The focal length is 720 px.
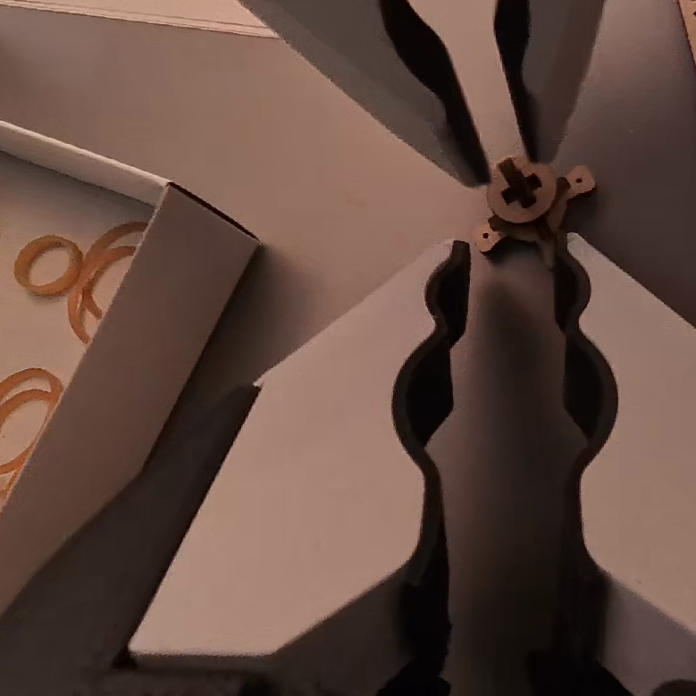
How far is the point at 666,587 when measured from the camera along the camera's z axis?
0.213ft

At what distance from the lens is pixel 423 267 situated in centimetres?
12.0

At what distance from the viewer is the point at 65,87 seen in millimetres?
246

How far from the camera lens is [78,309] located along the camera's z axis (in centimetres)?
21.3

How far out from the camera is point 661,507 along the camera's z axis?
0.238ft

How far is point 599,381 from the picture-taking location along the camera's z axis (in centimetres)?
9.2

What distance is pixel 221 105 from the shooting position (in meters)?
0.213

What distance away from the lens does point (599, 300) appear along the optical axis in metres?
0.104
